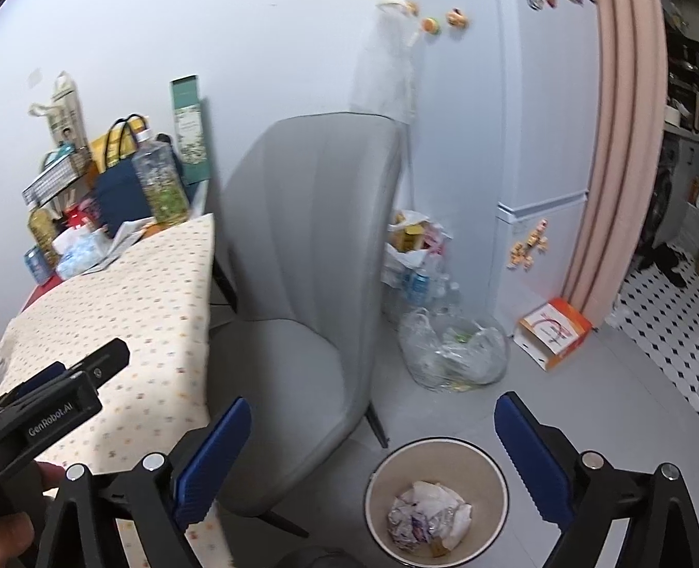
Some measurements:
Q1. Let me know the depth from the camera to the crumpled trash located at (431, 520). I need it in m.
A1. 0.536

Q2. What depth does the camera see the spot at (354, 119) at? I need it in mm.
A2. 495

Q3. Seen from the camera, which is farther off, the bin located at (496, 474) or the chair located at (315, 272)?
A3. chair

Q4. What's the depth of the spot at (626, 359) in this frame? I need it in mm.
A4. 924

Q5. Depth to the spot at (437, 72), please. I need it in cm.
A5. 79.4

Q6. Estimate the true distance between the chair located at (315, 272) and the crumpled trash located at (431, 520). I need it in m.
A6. 0.600

